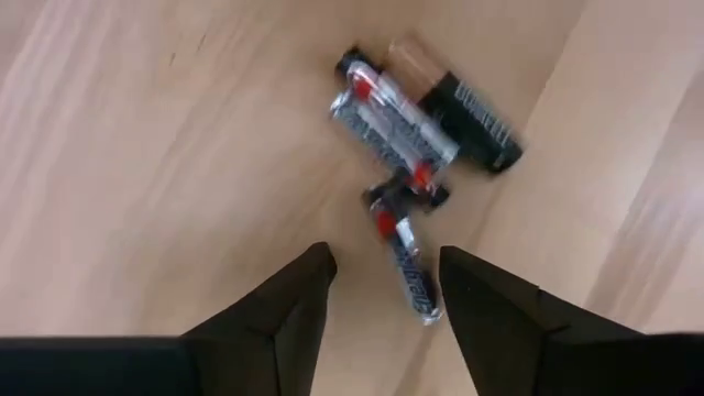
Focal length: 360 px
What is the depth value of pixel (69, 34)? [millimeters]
approximately 83 millimeters
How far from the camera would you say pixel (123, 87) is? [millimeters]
approximately 85 millimeters
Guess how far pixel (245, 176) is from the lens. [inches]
approximately 3.5 inches
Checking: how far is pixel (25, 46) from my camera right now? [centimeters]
approximately 8.3 centimeters
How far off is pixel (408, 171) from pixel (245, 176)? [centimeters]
approximately 4.2 centimeters
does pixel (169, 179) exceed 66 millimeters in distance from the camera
yes
